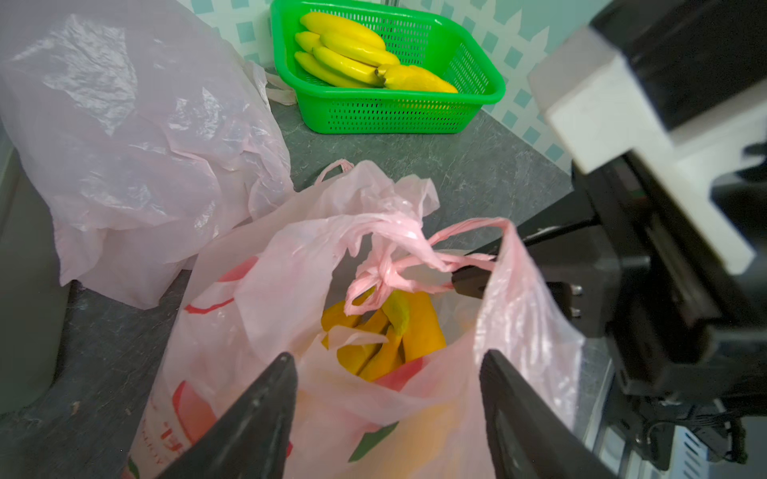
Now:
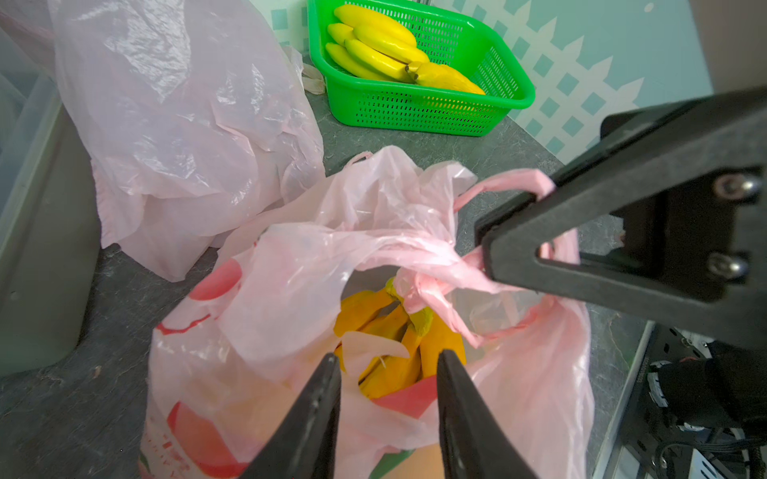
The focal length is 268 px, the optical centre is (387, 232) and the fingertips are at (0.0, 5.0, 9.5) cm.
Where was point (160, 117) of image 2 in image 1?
[109, 151]
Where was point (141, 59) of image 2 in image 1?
[85, 93]
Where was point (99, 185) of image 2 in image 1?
[56, 223]
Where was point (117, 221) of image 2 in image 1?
[75, 257]
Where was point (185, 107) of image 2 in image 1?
[137, 136]
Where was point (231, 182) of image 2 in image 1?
[192, 206]
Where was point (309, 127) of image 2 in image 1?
[272, 143]
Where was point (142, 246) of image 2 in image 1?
[108, 278]
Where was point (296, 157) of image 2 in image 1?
[261, 174]
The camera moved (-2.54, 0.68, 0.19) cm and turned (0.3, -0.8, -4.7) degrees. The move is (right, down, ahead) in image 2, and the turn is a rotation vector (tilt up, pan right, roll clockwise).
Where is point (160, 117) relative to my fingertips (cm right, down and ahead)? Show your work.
Same point in image 1: (109, 151)
Lens distortion: small
With the camera's turn undone = (109, 151) rotated by (-0.3, 0.8, 4.7) degrees = (124, 132)
Shift in x = 124 - 160 = -36 px
Pixels from centre = 124 - 387 = -263 px
Depth = (focal length * move right - pixels from centre * move ahead) / shift = (268 * (-2.54) - (-263) * 0.19) / (-36) = (-680.72 - (-49.97)) / (-36) = -630.75 / (-36) = 17.5 cm
Right of the camera: about -14.9 cm
Down from the camera: about -7.0 cm
Offset = (right, down, depth) - fingertips = (-14.9, -7.0, 17.5) - (0.0, 5.0, 9.5) = (-14.9, -12.0, 8.0) cm
Between the fingers? no
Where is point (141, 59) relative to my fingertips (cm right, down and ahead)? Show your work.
Same point in image 1: (85, 93)
Lens distortion: small
With the camera's turn undone = (85, 93) rotated by (-0.3, 0.8, 4.7) degrees = (106, 73)
Shift in x = 106 - 141 = -35 px
Pixels from centre = 106 - 387 = -281 px
Depth = (focal length * move right - pixels from centre * move ahead) / shift = (268 * (-2.54) - (-281) * 0.19) / (-35) = (-680.72 - (-53.39)) / (-35) = -627.33 / (-35) = 17.9 cm
Right of the camera: about -16.5 cm
Down from the camera: about -10.9 cm
Offset = (right, down, depth) - fingertips = (-16.5, -10.9, 17.9) - (0.0, 5.0, 9.5) = (-16.5, -15.9, 8.4) cm
Between the fingers? no
